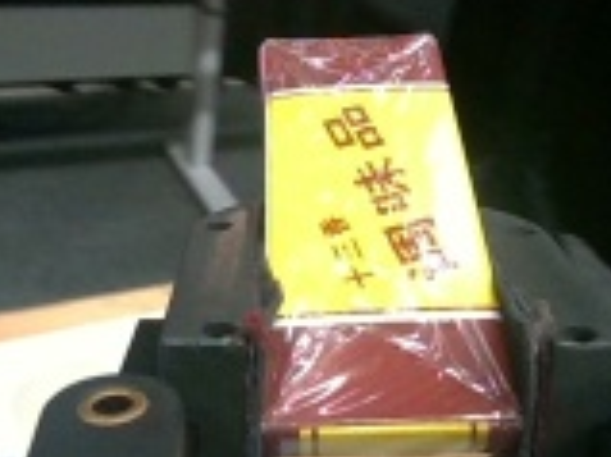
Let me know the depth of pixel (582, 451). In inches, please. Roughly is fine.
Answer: Approximately 3 in
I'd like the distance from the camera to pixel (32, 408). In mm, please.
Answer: Approximately 392 mm
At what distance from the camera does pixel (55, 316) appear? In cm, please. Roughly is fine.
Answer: Approximately 47 cm
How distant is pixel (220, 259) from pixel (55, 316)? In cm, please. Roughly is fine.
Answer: Approximately 40 cm
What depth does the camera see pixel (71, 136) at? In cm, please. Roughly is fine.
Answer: Approximately 205 cm
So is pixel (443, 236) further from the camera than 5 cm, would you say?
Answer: Yes
